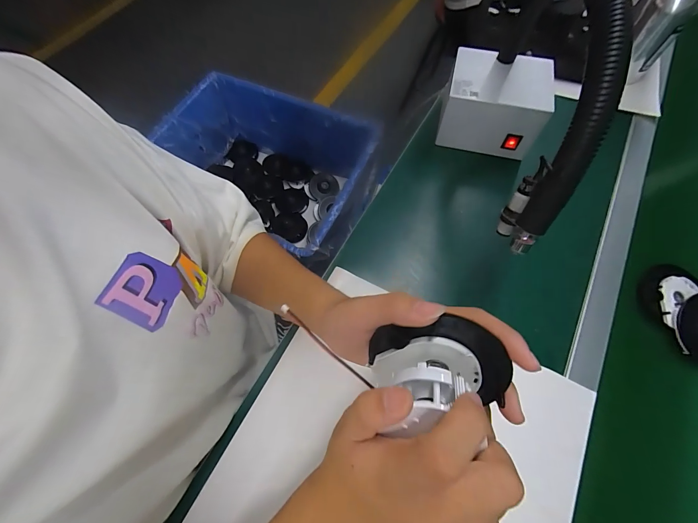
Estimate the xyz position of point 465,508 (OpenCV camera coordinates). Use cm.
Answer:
(6.0, 12.8, 16.3)

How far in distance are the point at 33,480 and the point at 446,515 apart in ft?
0.699

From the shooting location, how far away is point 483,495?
16.1 centimetres

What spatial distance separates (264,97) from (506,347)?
3.033ft

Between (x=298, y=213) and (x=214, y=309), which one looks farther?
(x=298, y=213)

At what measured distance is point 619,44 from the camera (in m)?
0.248

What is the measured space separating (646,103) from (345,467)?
875 mm

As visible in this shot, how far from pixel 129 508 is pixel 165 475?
0.035 meters

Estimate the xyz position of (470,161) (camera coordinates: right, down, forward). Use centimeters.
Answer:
(22.4, -18.5, 58.1)

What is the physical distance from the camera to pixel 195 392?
0.934 feet

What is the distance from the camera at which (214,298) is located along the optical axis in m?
0.311

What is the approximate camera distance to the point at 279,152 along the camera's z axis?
41.04 inches

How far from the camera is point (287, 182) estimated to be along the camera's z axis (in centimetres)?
100.5

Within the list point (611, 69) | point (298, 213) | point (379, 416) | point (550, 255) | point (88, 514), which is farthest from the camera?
point (298, 213)

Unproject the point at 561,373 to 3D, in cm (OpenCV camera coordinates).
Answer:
(27.7, 14.6, 41.3)

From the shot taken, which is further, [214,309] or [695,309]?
[695,309]

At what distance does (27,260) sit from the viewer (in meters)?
0.168

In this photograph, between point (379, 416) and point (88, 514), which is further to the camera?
point (88, 514)

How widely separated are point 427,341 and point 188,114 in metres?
1.091

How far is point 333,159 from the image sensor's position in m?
0.976

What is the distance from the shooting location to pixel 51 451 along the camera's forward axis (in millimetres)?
169

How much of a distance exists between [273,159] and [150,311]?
2.947 feet

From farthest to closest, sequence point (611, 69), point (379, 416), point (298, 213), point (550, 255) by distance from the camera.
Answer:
point (298, 213) → point (550, 255) → point (611, 69) → point (379, 416)
